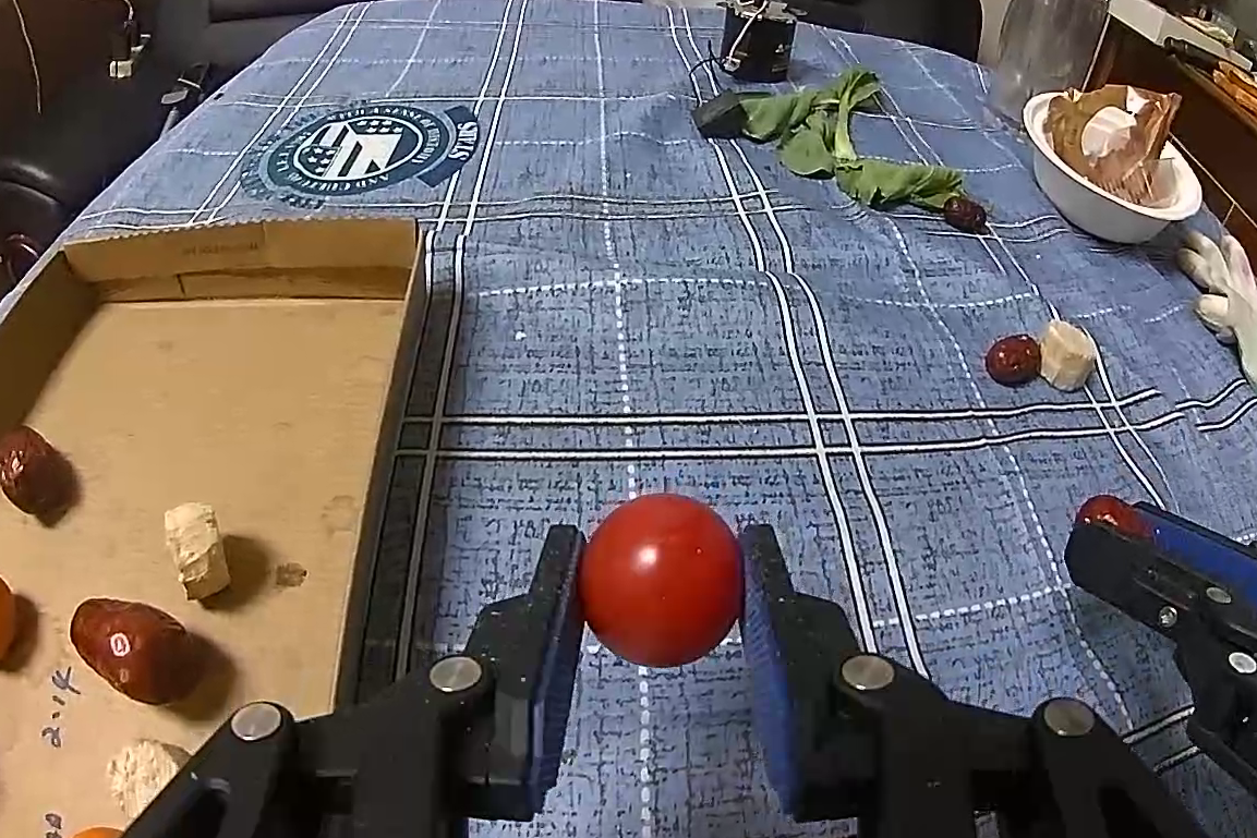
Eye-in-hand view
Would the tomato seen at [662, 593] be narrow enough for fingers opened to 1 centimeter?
no
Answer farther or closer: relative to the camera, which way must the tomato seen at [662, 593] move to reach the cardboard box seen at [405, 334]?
farther
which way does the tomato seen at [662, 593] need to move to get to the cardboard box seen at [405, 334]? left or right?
left
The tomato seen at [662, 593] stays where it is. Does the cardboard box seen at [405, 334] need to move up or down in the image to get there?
down
